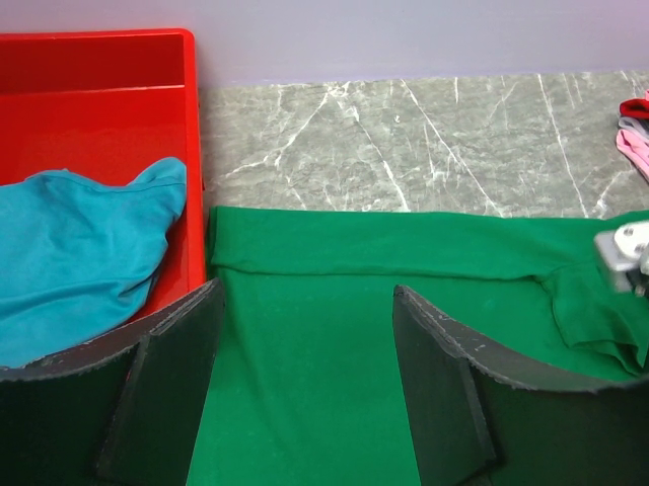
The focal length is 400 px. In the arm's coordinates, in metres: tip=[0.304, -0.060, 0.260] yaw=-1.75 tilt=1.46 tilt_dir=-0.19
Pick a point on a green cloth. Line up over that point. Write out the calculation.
Green cloth: pixel (305, 409)
Where the gripper would land: (293, 414)
Error right in the picture: about 0.010 m
Error up in the picture: about 0.005 m
Picture right, in the arm's axes = (cos(yaw), sin(yaw)) = (cos(-1.75), sin(-1.75)) = (-0.178, -0.984)
Picture up, in the arm's axes = (-sin(yaw), cos(yaw)) = (0.984, -0.178)
Move = error right * picture right + error up * picture up = 0.010 * (-0.178, -0.984) + 0.005 * (0.984, -0.178) = (0.003, -0.011) m
New position = tip + move = (0.304, -0.060) + (0.003, -0.011) = (0.307, -0.071) m
Length of the move = sqrt(0.003^2 + (-0.011)^2) = 0.011 m
Lined up to begin with (within 0.02 m)? 0.011 < 0.02, so yes
